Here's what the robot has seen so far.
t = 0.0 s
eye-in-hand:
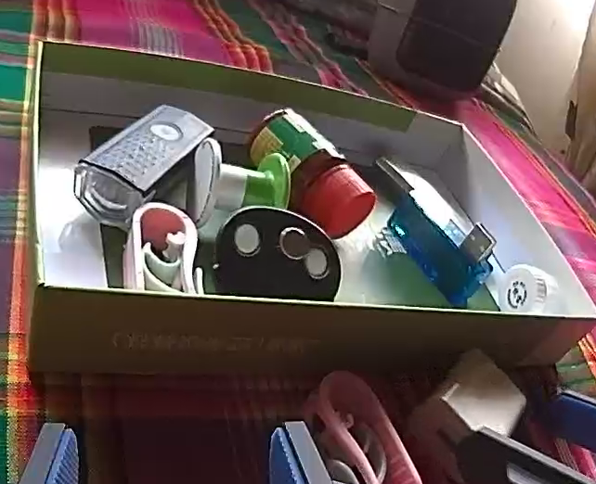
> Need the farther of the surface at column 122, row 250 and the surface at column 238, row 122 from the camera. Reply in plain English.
The surface at column 238, row 122 is the more distant one.
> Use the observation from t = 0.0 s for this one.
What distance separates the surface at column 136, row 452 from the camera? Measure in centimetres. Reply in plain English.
The surface at column 136, row 452 sits about 14.0 cm away.
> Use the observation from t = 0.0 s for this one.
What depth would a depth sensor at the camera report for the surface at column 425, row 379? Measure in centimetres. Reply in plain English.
The camera is 21.0 cm from the surface at column 425, row 379.
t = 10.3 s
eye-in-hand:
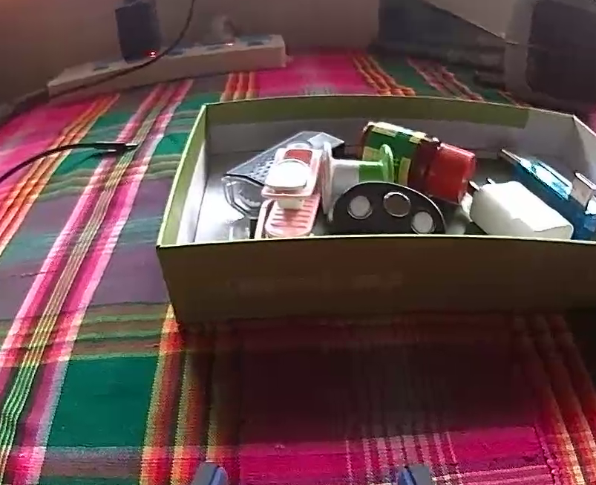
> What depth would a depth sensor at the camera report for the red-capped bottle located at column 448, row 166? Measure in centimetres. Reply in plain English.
About 21.0 cm from the camera.
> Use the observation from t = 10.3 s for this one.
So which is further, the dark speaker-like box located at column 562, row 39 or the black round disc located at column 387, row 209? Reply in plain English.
the dark speaker-like box
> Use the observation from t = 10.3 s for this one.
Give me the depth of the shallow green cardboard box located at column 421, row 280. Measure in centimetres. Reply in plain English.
It's roughly 15.5 cm from the lens.
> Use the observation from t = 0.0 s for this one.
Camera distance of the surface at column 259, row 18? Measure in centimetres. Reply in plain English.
It's 46.6 cm away.
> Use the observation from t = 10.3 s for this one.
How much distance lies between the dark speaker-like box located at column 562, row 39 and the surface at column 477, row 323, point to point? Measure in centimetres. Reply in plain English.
~35.1 cm
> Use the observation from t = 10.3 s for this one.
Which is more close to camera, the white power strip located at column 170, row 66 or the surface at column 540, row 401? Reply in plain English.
Looks like the surface at column 540, row 401.
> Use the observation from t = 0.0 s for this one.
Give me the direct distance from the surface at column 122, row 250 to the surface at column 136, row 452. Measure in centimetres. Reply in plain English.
Estimated: 7.5 cm.
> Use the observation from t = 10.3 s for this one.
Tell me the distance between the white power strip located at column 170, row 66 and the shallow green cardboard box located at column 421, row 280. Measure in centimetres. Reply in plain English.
Roughly 39.2 cm in a straight line.
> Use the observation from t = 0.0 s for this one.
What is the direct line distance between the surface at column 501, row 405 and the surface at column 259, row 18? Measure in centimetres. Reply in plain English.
Looks like 38.6 cm.
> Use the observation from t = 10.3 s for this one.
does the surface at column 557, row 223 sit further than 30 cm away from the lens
No
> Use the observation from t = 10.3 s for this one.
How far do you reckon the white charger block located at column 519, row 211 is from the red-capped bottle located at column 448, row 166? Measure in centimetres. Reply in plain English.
Just about 4.1 cm.
